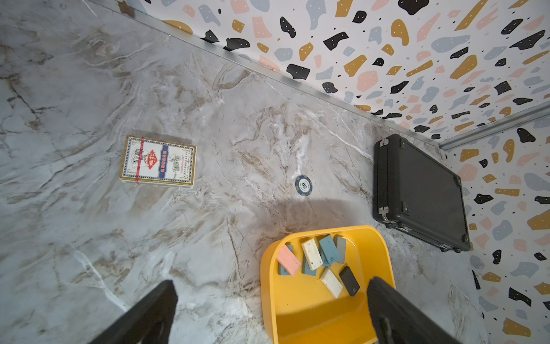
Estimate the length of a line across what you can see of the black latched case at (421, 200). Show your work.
Physical span: about 30.5 cm
Edge pixels: (374, 168), (467, 232)
Span in the image = sqrt((467 - 374)^2 + (232 - 168)^2) = 113 px
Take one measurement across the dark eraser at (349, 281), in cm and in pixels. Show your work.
Physical span: about 5.0 cm
Edge pixels: (343, 269), (356, 293)
Span in the image = sqrt((356 - 343)^2 + (293 - 269)^2) = 27 px
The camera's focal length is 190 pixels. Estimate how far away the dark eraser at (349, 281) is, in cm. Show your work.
Depth = focal length * physical span / span in the image = 190 * 5.0 / 27 = 35.2 cm
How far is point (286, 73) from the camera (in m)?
0.46
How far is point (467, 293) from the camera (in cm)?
55.4
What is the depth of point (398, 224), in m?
0.42
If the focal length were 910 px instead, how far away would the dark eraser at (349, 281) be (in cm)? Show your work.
Depth = focal length * physical span / span in the image = 910 * 5.0 / 27 = 168.5 cm
